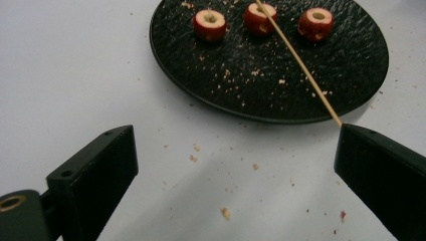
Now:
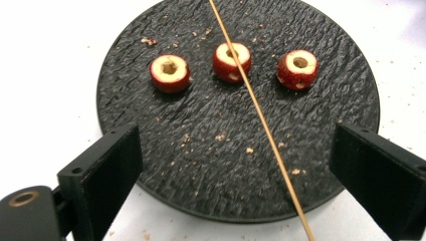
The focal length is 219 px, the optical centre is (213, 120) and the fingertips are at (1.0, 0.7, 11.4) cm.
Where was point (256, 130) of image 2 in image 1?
[285, 69]
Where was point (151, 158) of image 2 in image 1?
[199, 82]
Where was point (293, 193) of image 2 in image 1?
[325, 102]
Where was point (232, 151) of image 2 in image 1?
[267, 81]
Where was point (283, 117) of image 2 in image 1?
[307, 61]
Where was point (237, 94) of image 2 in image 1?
[265, 45]
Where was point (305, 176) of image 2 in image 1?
[333, 95]
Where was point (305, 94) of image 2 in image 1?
[323, 45]
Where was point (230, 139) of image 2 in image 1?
[264, 74]
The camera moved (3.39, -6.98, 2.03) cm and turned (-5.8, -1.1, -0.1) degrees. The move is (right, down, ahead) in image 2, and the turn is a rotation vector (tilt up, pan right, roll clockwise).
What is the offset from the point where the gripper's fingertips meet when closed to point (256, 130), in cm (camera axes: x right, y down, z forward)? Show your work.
Match in image 1: (285, 69)
Lens distortion: small
With the camera's turn undone = (285, 69) rotated by (5.8, 1.1, 0.1) degrees = (292, 45)
Parallax in y = 45 - 130 = -85 px
Pixels from centre = 45 - 120 = -75 px
Depth = (focal length × move down - pixels from centre × move ahead) / parallax = (219 × (-6.98) - (-75) × 2.03) / (-85) = (-1528.62 - (-152.25)) / (-85) = -1376.37 / (-85) = 16.2 cm
Right of the camera = (x - centre x) × depth / focal length = (256 - 213) × 16.2 / 219 = 3.2 cm
Down from the camera = (y - centre y) × depth / focal length = (130 - 120) × 16.2 / 219 = 0.7 cm
From the fingertips = (right, down, depth) - fingertips = (3.2, 0.7, 16.2) - (1.0, 0.7, 11.4) = (2.2, 0.0, 4.8) cm
If I closed now, would that point be between the fingertips? no
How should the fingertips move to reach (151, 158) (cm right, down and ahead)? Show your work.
Match in image 1: (199, 82)
Lens distortion: small
With the camera's turn undone = (199, 82) rotated by (5.8, 1.1, 0.1) degrees = (203, 59)
Parallax in y = 59 - 158 = -99 px
Pixels from centre = 59 - 120 = -61 px
Depth = (focal length × move down - pixels from centre × move ahead) / parallax = (219 × (-6.98) - (-61) × 2.03) / (-99) = (-1528.62 - (-123.83)) / (-99) = -1404.79 / (-99) = 14.2 cm
Right of the camera = (x - centre x) × depth / focal length = (151 - 213) × 14.2 / 219 = -4.0 cm
Down from the camera = (y - centre y) × depth / focal length = (158 - 120) × 14.2 / 219 = 2.5 cm
From the fingertips = (right, down, depth) - fingertips = (-4.0, 2.5, 14.2) - (1.0, 0.7, 11.4) = (-5.0, 1.8, 2.8) cm
If I closed now, would that point be between the fingertips? no
